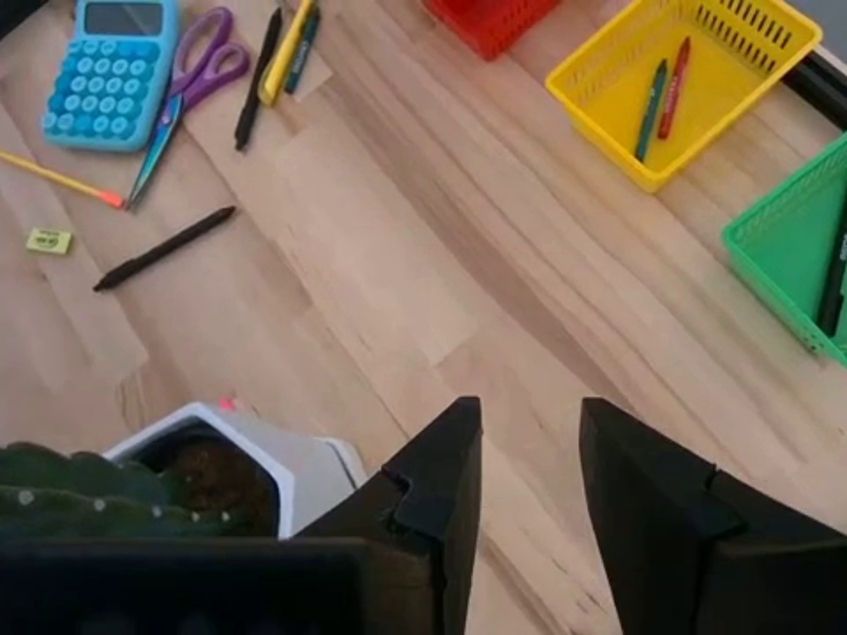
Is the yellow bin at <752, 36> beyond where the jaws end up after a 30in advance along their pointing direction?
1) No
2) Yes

1

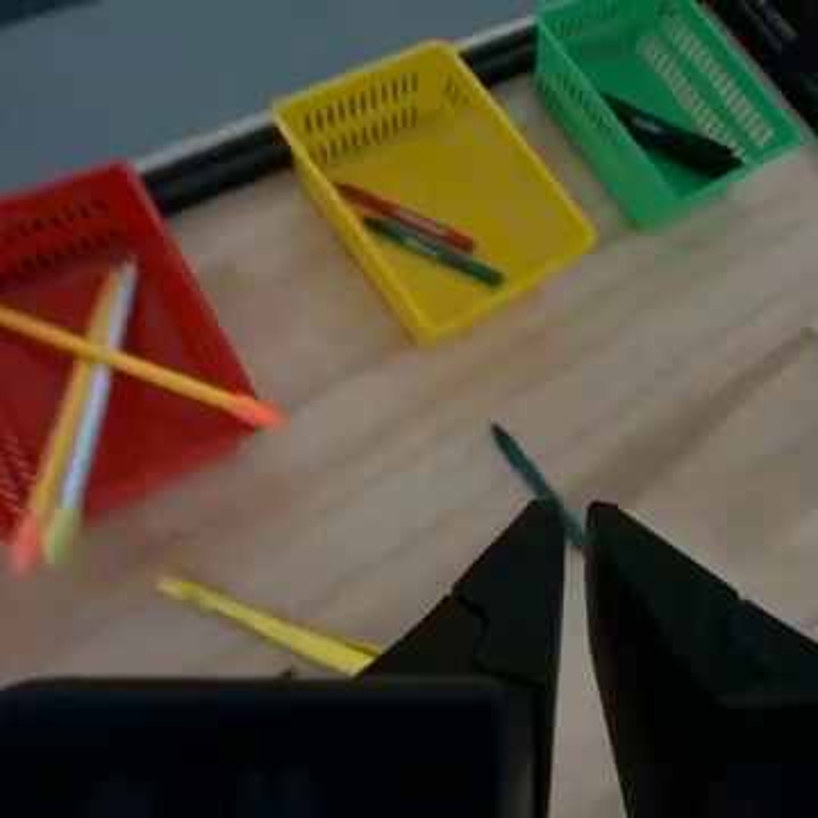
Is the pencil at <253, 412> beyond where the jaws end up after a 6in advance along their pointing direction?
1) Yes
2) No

1

